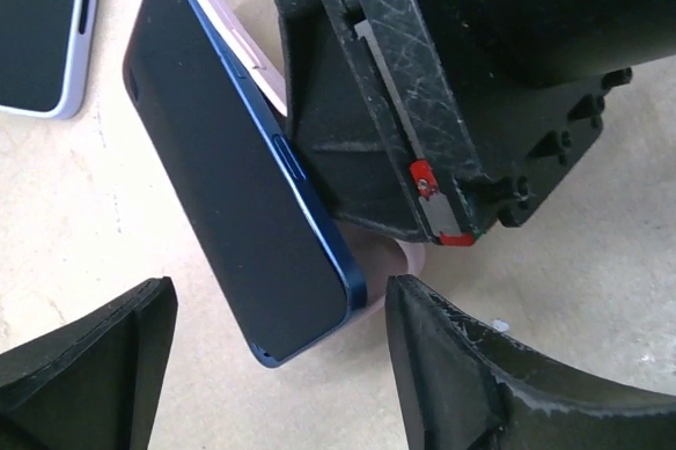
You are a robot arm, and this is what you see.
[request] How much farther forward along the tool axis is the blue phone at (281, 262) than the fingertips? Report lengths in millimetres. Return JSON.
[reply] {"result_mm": 11}
